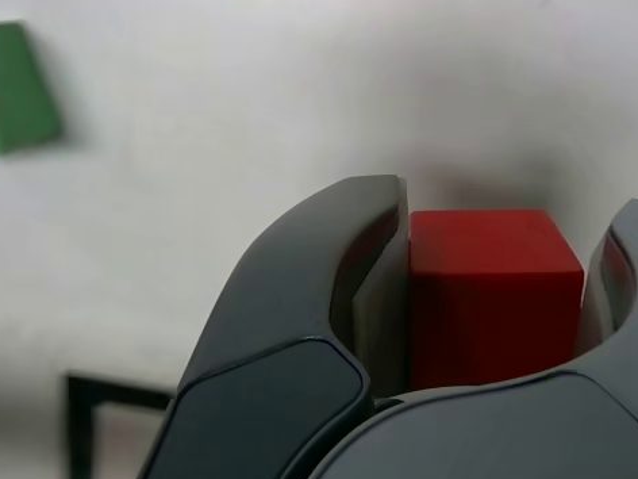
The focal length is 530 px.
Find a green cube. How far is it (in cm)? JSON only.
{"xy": [6, 107], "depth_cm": 18.6}
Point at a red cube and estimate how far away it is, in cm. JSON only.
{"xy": [494, 290], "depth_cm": 11.2}
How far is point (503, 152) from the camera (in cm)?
21.0
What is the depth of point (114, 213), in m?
0.222
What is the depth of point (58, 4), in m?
0.185
